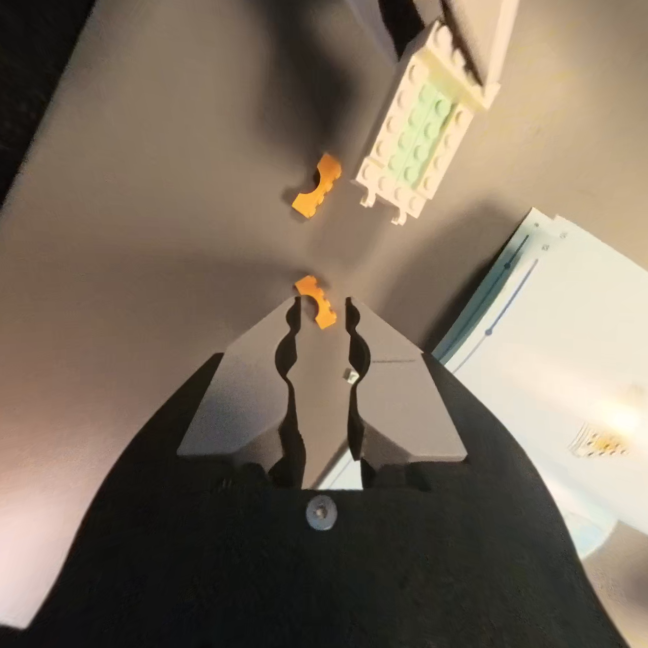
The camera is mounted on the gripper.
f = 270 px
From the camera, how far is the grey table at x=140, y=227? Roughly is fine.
171 mm

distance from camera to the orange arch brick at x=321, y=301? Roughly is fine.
162 mm

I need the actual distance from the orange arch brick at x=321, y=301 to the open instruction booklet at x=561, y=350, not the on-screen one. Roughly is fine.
120 mm

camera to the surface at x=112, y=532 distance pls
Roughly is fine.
51 mm

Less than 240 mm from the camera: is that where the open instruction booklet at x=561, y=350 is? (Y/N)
Y

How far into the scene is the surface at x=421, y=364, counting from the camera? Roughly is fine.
90 mm

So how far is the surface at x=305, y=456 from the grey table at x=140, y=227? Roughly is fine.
188 mm

